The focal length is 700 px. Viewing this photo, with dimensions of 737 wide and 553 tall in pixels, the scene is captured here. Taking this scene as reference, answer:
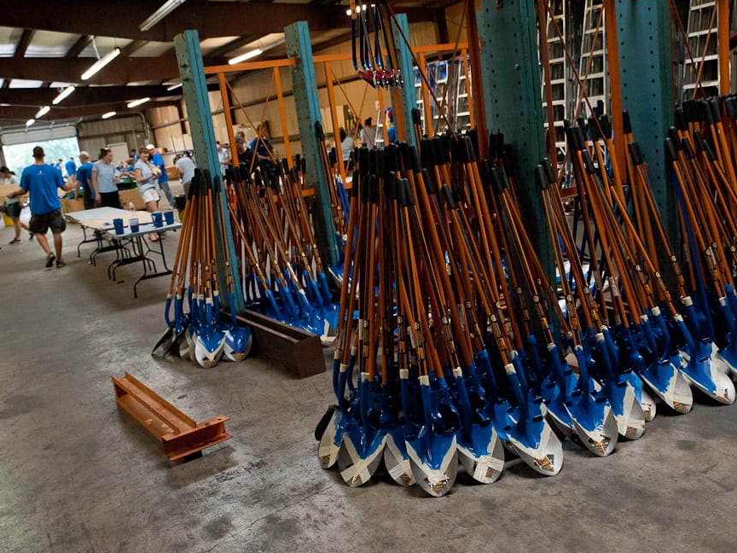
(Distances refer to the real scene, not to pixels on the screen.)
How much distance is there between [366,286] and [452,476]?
33.9 inches

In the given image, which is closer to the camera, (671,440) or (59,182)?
(671,440)

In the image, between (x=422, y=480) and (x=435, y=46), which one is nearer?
(x=422, y=480)

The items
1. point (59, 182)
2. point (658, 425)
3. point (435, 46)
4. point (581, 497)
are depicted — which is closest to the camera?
point (581, 497)

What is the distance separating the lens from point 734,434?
287 centimetres

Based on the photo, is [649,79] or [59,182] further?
[59,182]

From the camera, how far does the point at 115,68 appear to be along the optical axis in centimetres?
1681

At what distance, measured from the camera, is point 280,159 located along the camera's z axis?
5882 mm

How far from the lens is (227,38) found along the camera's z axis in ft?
55.9

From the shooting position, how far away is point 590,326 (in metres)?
3.15

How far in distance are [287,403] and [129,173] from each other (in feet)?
41.1

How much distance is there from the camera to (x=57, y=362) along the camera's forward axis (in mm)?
5567

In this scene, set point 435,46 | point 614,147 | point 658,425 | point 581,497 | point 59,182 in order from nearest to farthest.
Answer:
point 581,497 < point 658,425 < point 614,147 < point 435,46 < point 59,182

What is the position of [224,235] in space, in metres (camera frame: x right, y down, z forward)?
(-1.07, -0.31, 5.17)

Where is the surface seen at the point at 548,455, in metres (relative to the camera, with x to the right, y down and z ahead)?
(0.73, 0.72, 2.80)

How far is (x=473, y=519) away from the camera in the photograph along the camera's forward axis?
2533 mm

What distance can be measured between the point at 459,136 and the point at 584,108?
7034mm

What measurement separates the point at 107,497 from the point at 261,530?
3.01ft

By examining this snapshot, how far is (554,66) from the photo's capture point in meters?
10.2

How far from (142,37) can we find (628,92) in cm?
1057

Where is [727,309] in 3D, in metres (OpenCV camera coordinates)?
(1.71, 0.16, 3.32)

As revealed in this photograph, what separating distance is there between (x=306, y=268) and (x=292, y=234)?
350mm

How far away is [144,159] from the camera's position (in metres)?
11.1
